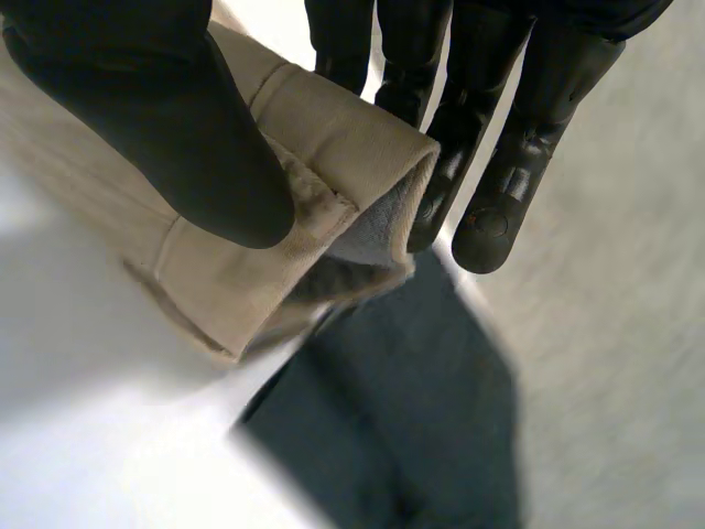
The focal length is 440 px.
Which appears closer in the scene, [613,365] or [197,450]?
[197,450]

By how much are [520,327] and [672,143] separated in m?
0.295

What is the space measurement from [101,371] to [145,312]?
0.036 meters

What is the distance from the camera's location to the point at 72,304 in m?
0.190

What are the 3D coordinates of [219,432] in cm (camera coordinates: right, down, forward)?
(-6.8, 9.1, 22.9)

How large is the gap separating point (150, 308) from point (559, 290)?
0.539m

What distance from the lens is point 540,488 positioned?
2.202ft

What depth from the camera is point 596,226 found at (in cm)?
55.3

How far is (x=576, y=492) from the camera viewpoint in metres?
0.645

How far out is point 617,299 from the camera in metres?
0.561

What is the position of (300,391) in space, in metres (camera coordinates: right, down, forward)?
(-0.032, 0.086, 0.285)

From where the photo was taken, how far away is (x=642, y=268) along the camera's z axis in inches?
21.25

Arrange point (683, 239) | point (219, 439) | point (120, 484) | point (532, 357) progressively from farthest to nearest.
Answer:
point (532, 357) > point (683, 239) > point (219, 439) > point (120, 484)

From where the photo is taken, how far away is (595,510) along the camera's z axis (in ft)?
2.096

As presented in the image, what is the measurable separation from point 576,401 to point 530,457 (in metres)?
0.124

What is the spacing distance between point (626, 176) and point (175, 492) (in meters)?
0.570

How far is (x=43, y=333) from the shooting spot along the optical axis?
17.8 centimetres

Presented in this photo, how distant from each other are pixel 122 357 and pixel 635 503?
72.1 centimetres

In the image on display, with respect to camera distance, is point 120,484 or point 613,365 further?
point 613,365

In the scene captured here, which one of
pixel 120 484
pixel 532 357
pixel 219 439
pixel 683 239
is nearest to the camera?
pixel 120 484

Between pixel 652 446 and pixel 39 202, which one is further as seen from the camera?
pixel 652 446

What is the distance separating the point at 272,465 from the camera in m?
0.251

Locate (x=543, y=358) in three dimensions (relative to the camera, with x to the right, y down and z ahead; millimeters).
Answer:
(281, 141, 623)
